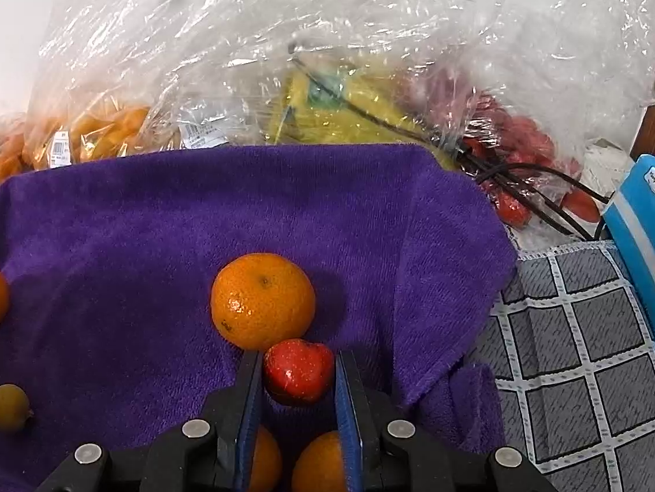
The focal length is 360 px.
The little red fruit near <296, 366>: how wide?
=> About 2.2 centimeters
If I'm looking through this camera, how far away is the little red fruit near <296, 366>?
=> About 10.9 centimeters
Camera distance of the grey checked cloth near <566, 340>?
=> About 13.3 centimeters
